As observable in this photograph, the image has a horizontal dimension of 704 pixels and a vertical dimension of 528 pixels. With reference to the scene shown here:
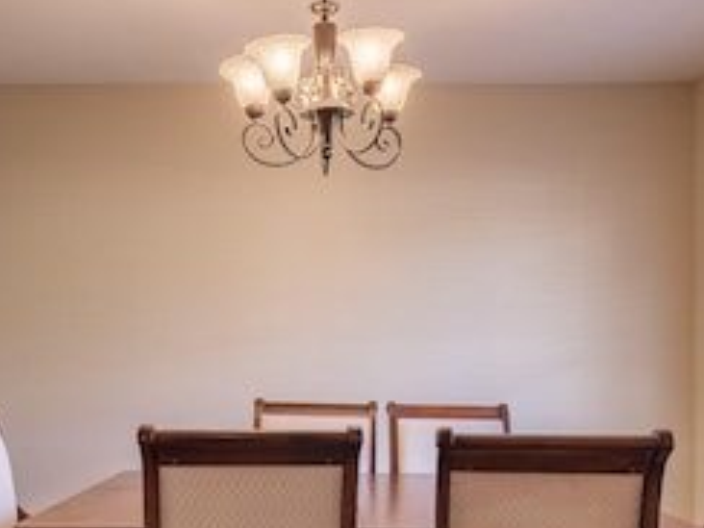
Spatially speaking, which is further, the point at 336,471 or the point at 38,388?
the point at 38,388

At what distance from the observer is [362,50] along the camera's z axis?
7.99 feet

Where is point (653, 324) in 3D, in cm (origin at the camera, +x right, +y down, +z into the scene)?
(136, 29, 410)

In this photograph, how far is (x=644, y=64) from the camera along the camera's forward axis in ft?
13.1

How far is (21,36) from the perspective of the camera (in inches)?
141

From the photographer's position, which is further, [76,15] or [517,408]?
[517,408]

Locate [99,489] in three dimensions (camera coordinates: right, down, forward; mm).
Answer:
(-760, 678, 2561)

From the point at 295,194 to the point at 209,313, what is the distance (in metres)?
0.67

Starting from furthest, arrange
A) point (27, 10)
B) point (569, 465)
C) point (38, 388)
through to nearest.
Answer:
point (38, 388), point (27, 10), point (569, 465)

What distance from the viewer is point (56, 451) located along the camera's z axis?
3.97 metres

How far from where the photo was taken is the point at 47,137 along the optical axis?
415 cm

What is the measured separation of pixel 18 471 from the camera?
3974mm

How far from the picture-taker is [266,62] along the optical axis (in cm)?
243

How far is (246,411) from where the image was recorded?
4.04 meters

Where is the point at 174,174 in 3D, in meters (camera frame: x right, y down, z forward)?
(-0.83, -0.40, 4.13)

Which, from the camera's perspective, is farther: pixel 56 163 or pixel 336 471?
pixel 56 163

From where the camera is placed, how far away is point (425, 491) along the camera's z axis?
250 cm

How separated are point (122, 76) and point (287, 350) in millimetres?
1434

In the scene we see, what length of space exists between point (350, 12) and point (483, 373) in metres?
1.68

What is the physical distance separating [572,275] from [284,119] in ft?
4.88

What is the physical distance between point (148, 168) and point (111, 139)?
0.22 meters

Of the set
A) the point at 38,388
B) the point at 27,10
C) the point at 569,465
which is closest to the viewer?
the point at 569,465

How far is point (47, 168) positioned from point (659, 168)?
9.22 feet
